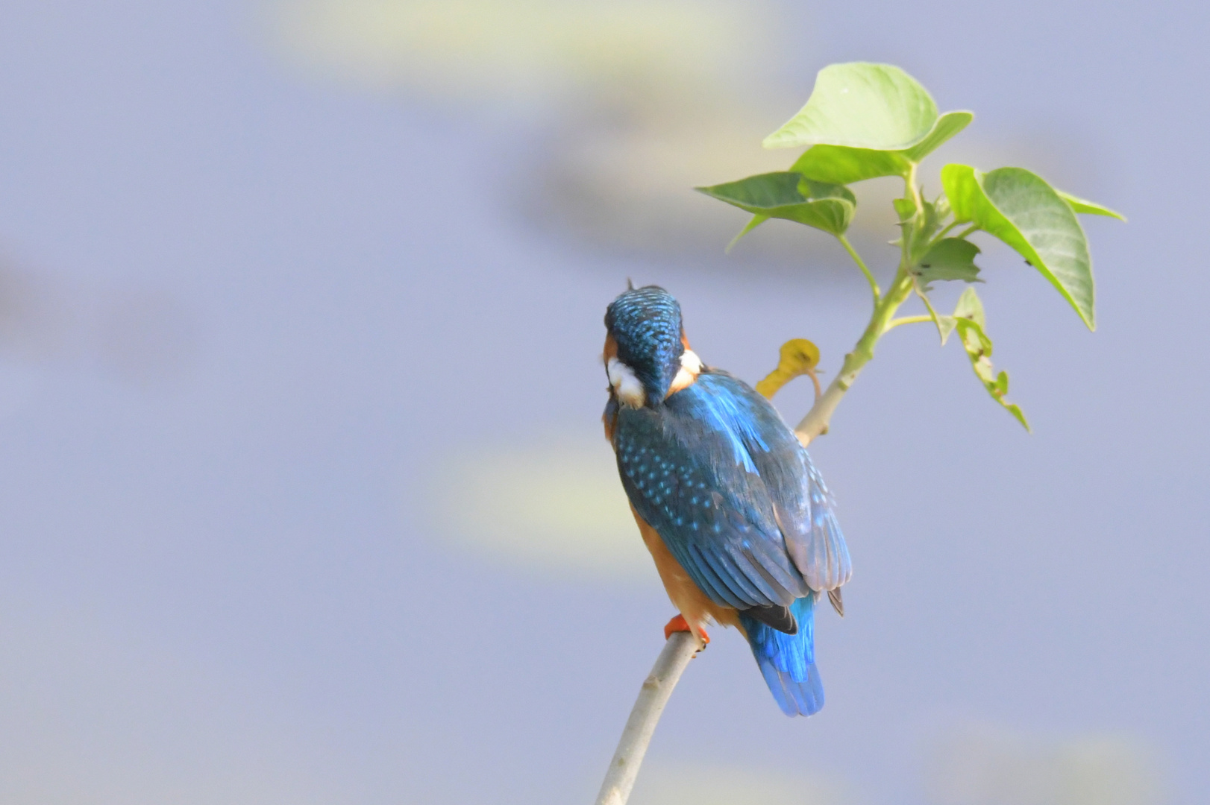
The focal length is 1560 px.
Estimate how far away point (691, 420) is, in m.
0.46
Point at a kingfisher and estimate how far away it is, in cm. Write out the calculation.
Position in the image: (720, 496)
Endpoints: (622, 297), (822, 706)
Span in the image = sqrt((822 - 622)^2 + (706 - 297)^2) = 455 px
True span: about 13.2 cm
Distance = focal length * true span / span in the image = 1560 * 13.2 / 455 = 45.3 cm
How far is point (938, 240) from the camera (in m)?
0.41
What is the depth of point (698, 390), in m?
0.47
